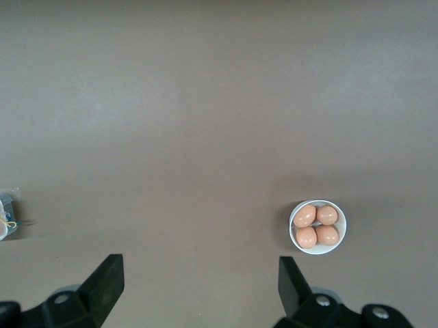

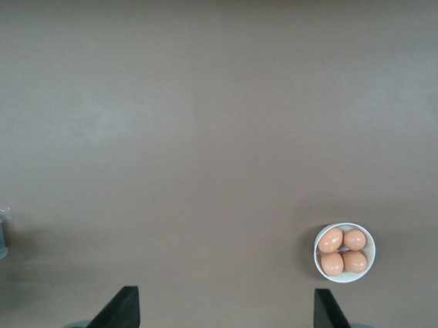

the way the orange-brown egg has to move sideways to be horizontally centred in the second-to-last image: left.
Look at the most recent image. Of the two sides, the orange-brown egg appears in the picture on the right.
